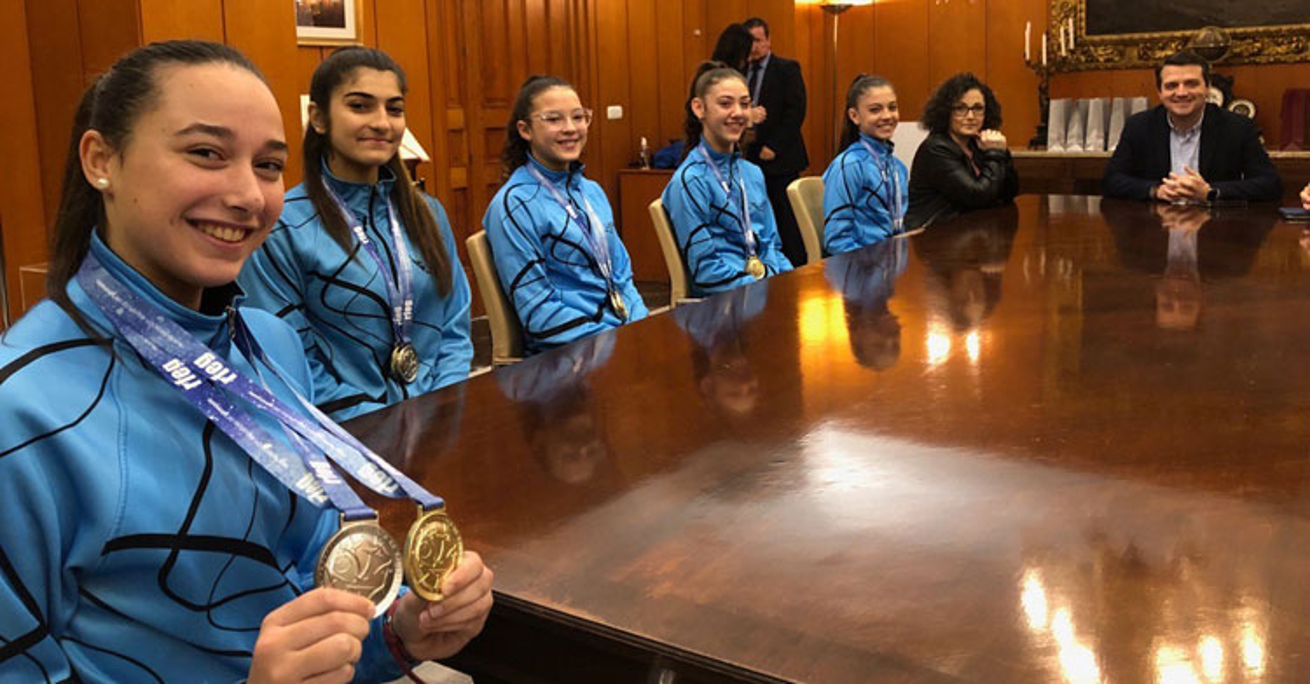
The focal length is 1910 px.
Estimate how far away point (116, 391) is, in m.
1.57
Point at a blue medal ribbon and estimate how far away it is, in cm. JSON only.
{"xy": [231, 417], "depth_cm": 159.5}
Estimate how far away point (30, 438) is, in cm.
152.3
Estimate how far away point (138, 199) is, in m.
1.61
